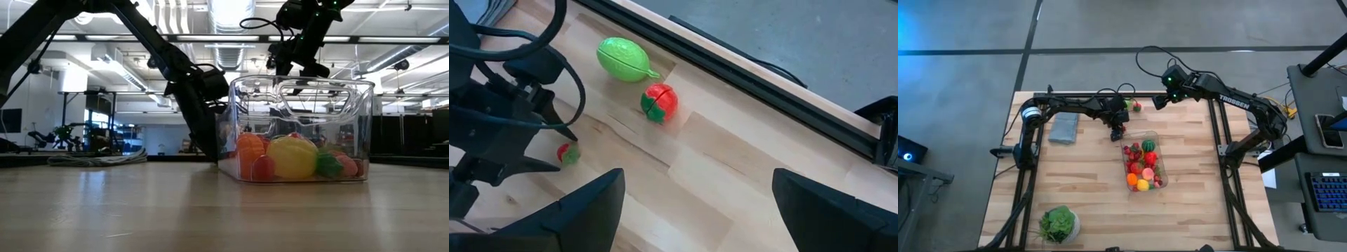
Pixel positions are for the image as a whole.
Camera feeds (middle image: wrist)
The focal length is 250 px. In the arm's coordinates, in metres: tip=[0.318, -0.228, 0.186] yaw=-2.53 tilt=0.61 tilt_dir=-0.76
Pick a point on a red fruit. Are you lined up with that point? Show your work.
Red fruit: pixel (659, 102)
Where the gripper would land if it went straight down: (714, 190)
Offset right in the picture ≈ -0.058 m
Offset up in the picture ≈ 0.096 m
Picture right, in the arm's axes = (cos(yaw), sin(yaw)) = (cos(-2.53), sin(-2.53)) = (-0.819, -0.574)
Picture up, in the arm's axes = (-sin(yaw), cos(yaw)) = (0.574, -0.819)
Move = offset right * picture right + offset up * picture up = -0.058 * (-0.819, -0.574) + 0.096 * (0.574, -0.819) = (0.103, -0.045) m
Target = tip + move = (0.318, -0.228) + (0.103, -0.045) = (0.421, -0.273) m
Distance to move = sqrt(0.103^2 + (-0.045)^2) = 0.112 m
Lined up (within 0.02 m)? 0.112 >= 0.02, so no
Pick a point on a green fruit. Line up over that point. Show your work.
Green fruit: pixel (625, 59)
Where the gripper would land if it went straight down: (714, 190)
Offset right in the picture ≈ -0.101 m
Offset up in the picture ≈ 0.152 m
Picture right, in the arm's axes = (cos(yaw), sin(yaw)) = (cos(-2.53), sin(-2.53)) = (-0.819, -0.574)
Picture up, in the arm's axes = (-sin(yaw), cos(yaw)) = (0.574, -0.819)
Move = offset right * picture right + offset up * picture up = -0.101 * (-0.819, -0.574) + 0.152 * (0.574, -0.819) = (0.170, -0.067) m
Target = tip + move = (0.318, -0.228) + (0.170, -0.067) = (0.488, -0.295) m
Distance to move = sqrt(0.170^2 + (-0.067)^2) = 0.183 m
Lined up before the move (within 0.02 m)? 0.183 >= 0.02, so no
